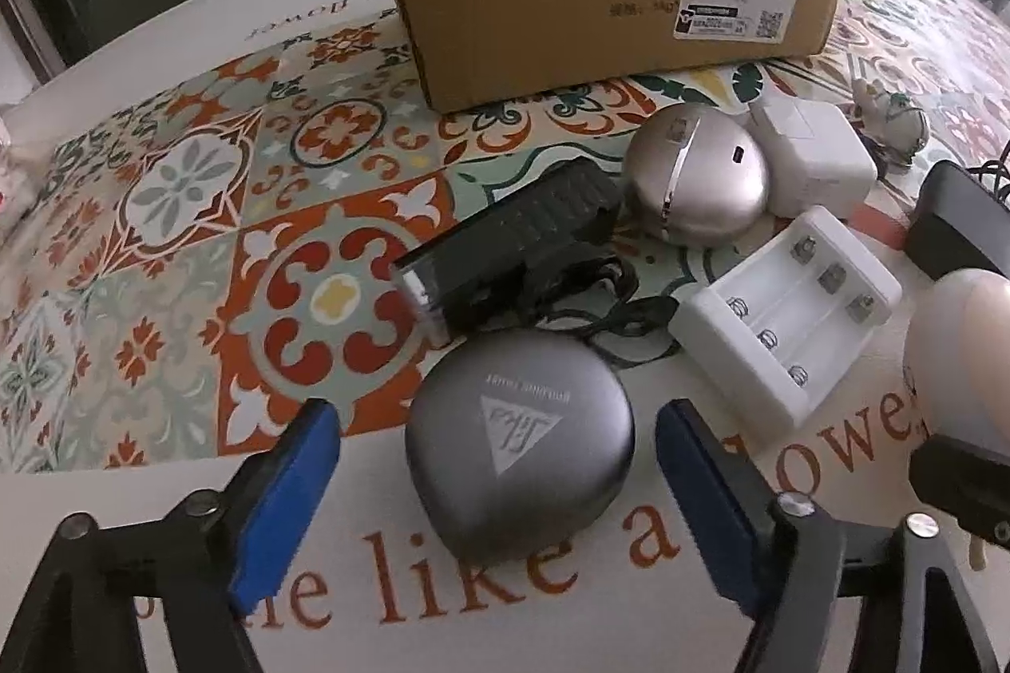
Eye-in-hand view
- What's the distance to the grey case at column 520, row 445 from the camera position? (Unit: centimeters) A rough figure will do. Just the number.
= 10
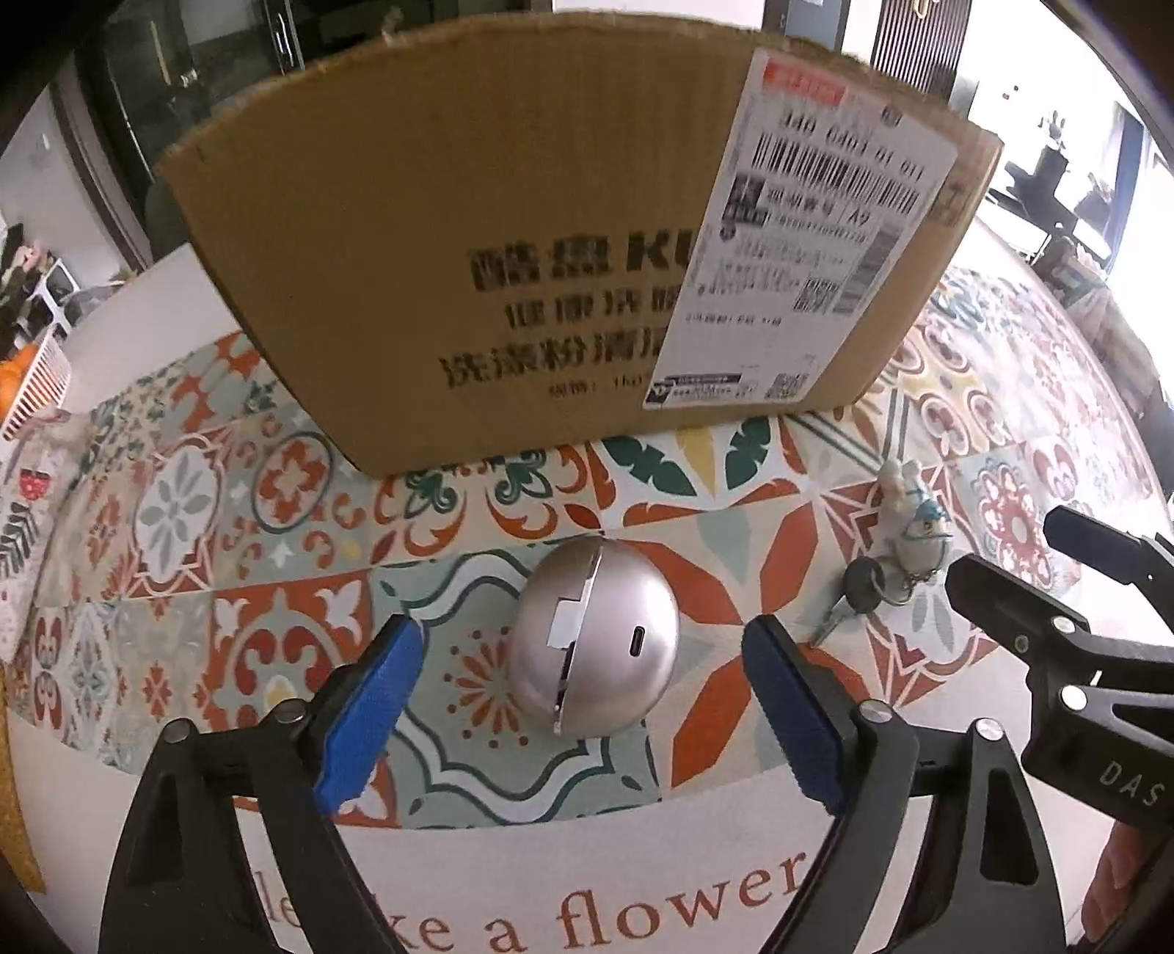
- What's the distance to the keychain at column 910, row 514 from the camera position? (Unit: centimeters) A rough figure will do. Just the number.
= 15
